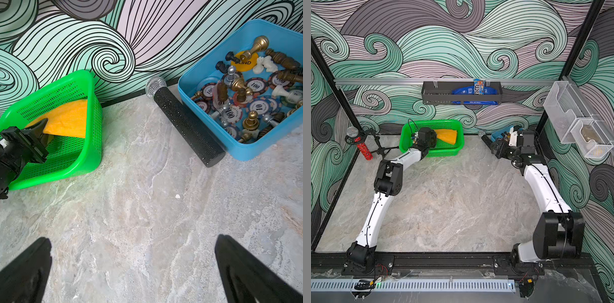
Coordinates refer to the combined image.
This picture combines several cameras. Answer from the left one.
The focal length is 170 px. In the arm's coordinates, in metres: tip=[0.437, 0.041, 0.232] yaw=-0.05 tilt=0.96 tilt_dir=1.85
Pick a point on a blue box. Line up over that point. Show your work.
Blue box: at (248, 150)
Spot straight below the gripper: (186, 238)
Offset right in the image ~ 0.110 m
Offset up in the image ~ 0.113 m
Image right, in the arm's axes = (cos(yaw), sin(yaw)) = (cos(-0.05), sin(-0.05)) = (0.999, -0.050)
Image up, in the arm's axes = (-sin(yaw), cos(yaw)) = (0.050, 0.999)
Move = offset right * image right + offset up * image up = 0.110 * (0.999, -0.050) + 0.113 * (0.050, 0.999) = (0.116, 0.107) m
Target = tip + move = (0.437, 0.041) + (0.116, 0.107) = (0.553, 0.148) m
Distance to move = sqrt(0.116**2 + 0.107**2) = 0.158 m
Lined up already (within 0.02 m)? 0.158 >= 0.02, so no
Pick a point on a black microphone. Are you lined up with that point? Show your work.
Black microphone: at (188, 125)
Spot straight below the gripper: (186, 238)
Offset right in the image ~ 0.031 m
Offset up in the image ~ 0.175 m
Image right, in the arm's axes = (cos(yaw), sin(yaw)) = (cos(-0.05), sin(-0.05)) = (0.999, -0.050)
Image up, in the arm's axes = (-sin(yaw), cos(yaw)) = (0.050, 0.999)
Move = offset right * image right + offset up * image up = 0.031 * (0.999, -0.050) + 0.175 * (0.050, 0.999) = (0.040, 0.173) m
Target = tip + move = (0.437, 0.041) + (0.040, 0.173) = (0.477, 0.214) m
Distance to move = sqrt(0.040**2 + 0.173**2) = 0.178 m
Lined up (within 0.02 m)? 0.178 >= 0.02, so no
